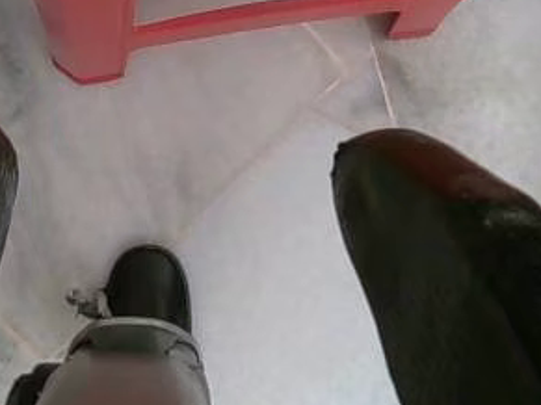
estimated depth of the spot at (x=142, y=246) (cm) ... 66.0
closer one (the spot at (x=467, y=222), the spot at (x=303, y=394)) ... spot at (x=467, y=222)
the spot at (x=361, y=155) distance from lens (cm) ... 10.1
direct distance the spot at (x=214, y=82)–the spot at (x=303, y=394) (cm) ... 28.1
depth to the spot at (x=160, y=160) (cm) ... 65.7
